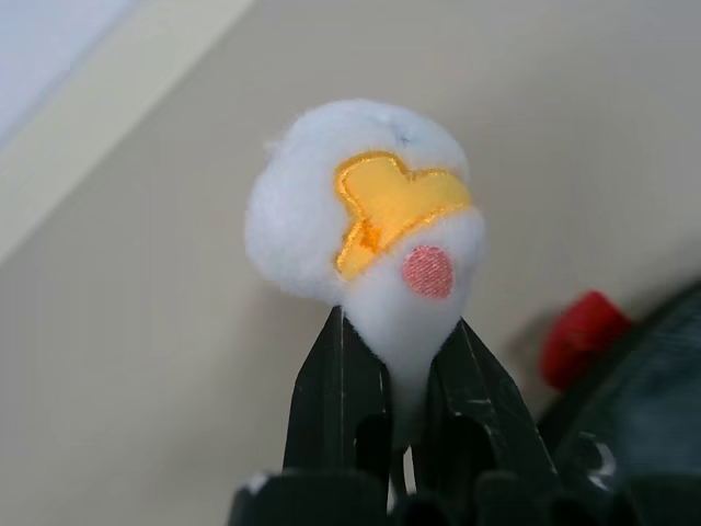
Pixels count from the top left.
distance from camera to the spot at pixel 404,168?
1. 800 millimetres
2. 172 millimetres
3. 79 millimetres
4. 370 millimetres
3. 79 millimetres
What is the distance between the camera and the spot at pixel 278,196?
1. 173 millimetres
2. 82 millimetres
2. 82 millimetres
How far off is the spot at pixel 431,415 from whoever took this picture?
1. 32 millimetres
2. 68 millimetres
3. 47 millimetres
4. 22 millimetres
2. 68 millimetres
the camera and the spot at pixel 444,415 more than 100 millimetres apart?
1. Yes
2. No
2. No
What is the depth value of the spot at pixel 455,204?
1. 138 millimetres
2. 73 millimetres
3. 489 millimetres
4. 260 millimetres
2. 73 millimetres
